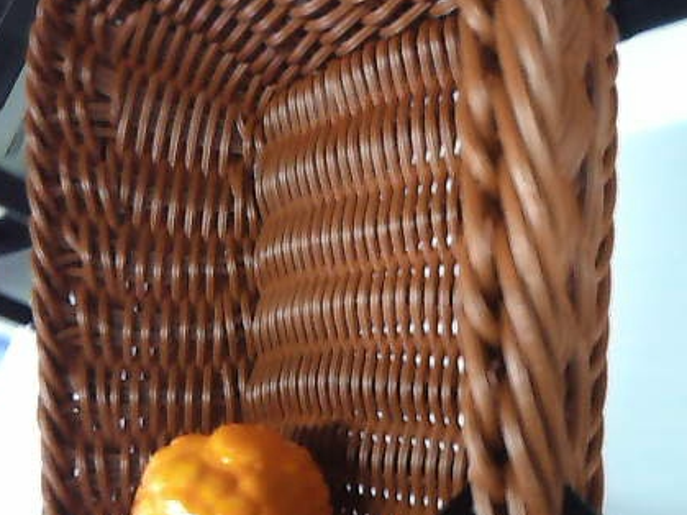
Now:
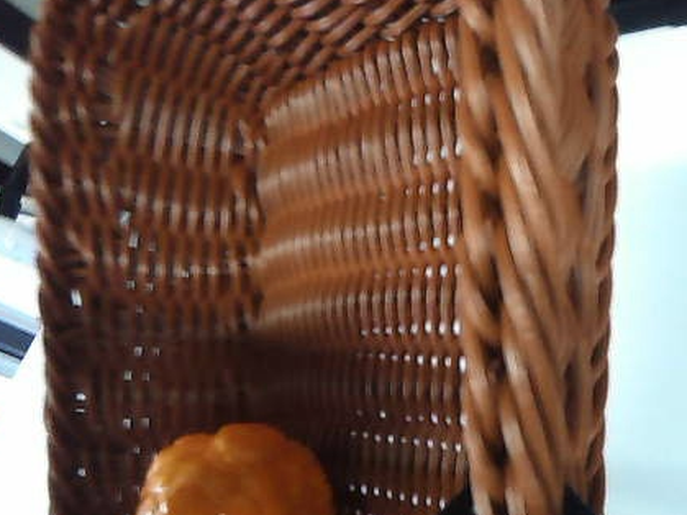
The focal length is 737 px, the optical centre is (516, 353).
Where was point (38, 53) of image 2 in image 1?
moved
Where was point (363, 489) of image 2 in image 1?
moved
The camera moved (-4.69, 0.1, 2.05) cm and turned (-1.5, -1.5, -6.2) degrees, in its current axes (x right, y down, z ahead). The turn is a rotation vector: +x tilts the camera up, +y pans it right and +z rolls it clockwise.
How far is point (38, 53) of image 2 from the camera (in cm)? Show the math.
In image 1: it moved, so can't triangulate
Depth ≈ 21.2 cm
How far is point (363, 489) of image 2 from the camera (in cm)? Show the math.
In image 1: it moved, so can't triangulate
Depth ≈ 21.2 cm
